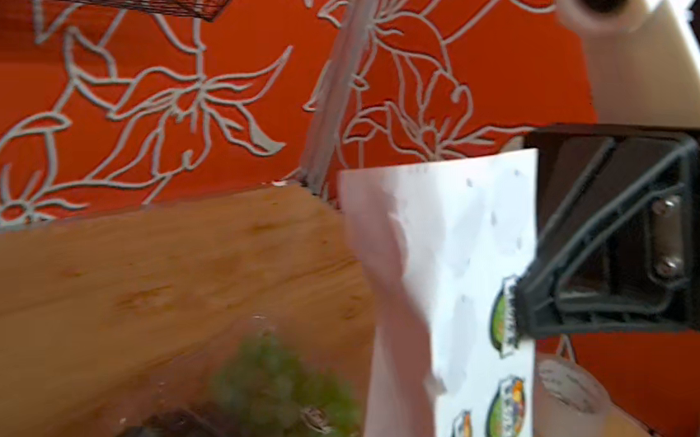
**Estimate the real-world distance between pixel column 196, row 169 and pixel column 491, row 220. (in centimetres)**
about 74.3cm

**What's the depth to pixel column 420, row 143? (in centimetres)**
about 90.7cm

**What is the distance between the camera and pixel column 311, row 321? (in centimetres)**
about 65.8cm

**Which lies at a shorter distance from the camera: pixel column 85, row 370 or pixel column 491, row 220?**
pixel column 491, row 220

